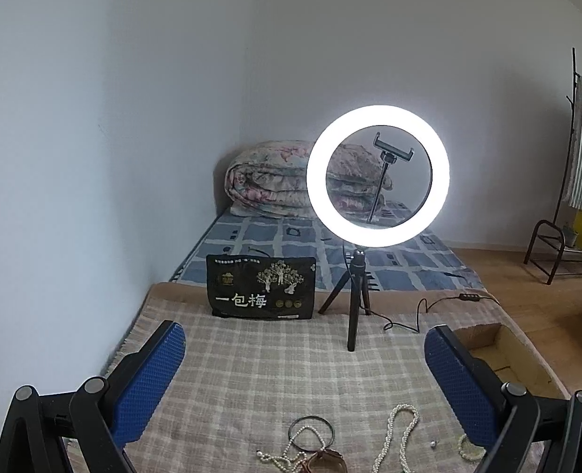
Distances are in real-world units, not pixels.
What distance separates the spot at column 537, row 193 from the spot at column 369, row 84?
Answer:
1.60 m
Checking: how far is the spot at column 537, row 193 from my camera right now?
Answer:
1.67 m
Compute the depth of the spot at column 385, row 241 in camera coordinates.
Answer:
0.53 m
Measure the straight-line distance from the spot at column 378, row 137 to the spot at column 462, row 161.
Answer:
1.60 m
Which is closer to where the photo was taken from, the spot at column 462, row 161 or the spot at column 319, row 224?
Answer:
the spot at column 319, row 224
Tell me the distance from the viewpoint to the spot at column 369, row 84.
Answer:
1.51 m
